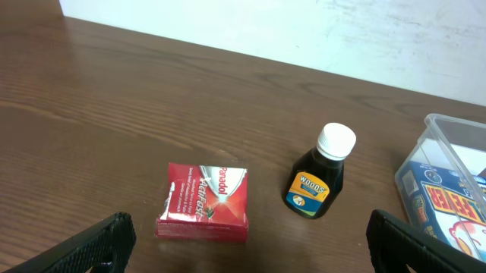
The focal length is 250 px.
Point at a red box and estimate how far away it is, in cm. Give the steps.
Location: (205, 208)
Endpoints: (166, 200), (246, 204)
Apparent size = sqrt((246 - 166)**2 + (204 - 200)**2) = 80 px
Actual size ~ 7.6 cm
Distance = focal length * actual size / apparent size = 250 * 7.6 / 80 = 23.8 cm
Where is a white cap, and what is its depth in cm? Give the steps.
Location: (336, 140)
Endpoints: (326, 157), (345, 125)
Apparent size = sqrt((345 - 326)**2 + (157 - 125)**2) = 37 px
Actual size ~ 3.3 cm
Distance = focal length * actual size / apparent size = 250 * 3.3 / 37 = 22.3 cm
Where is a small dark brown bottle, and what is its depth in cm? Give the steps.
Location: (314, 186)
Endpoints: (302, 156), (342, 184)
Apparent size = sqrt((342 - 302)**2 + (184 - 156)**2) = 49 px
Actual size ~ 4.7 cm
Distance = focal length * actual size / apparent size = 250 * 4.7 / 49 = 24.0 cm
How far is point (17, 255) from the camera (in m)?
0.209
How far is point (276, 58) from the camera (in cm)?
58.9
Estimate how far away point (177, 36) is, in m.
0.596
